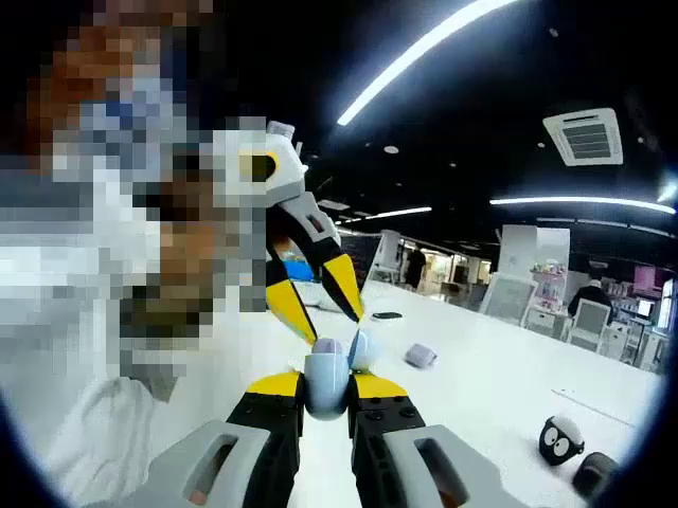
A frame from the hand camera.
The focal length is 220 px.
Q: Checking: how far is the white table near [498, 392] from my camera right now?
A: 9.7 inches.
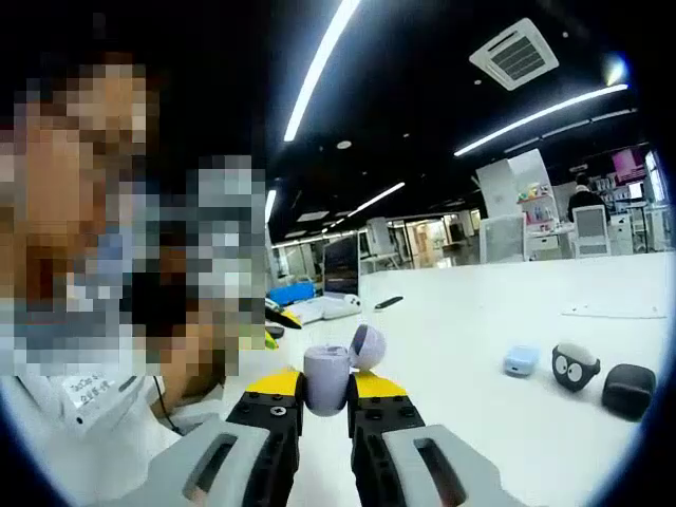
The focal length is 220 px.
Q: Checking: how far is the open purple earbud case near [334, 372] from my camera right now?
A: 3.8 inches.
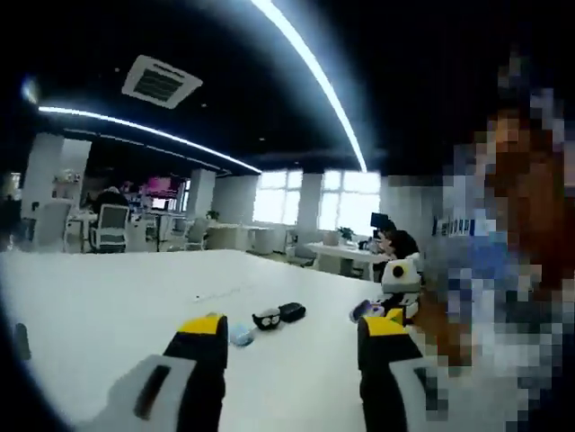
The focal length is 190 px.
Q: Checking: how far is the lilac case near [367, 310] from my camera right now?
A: 9.6 inches.
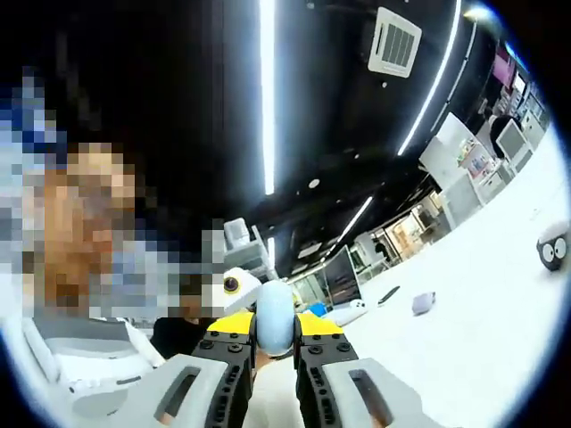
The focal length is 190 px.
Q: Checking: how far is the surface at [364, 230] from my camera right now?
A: 219.1 inches.
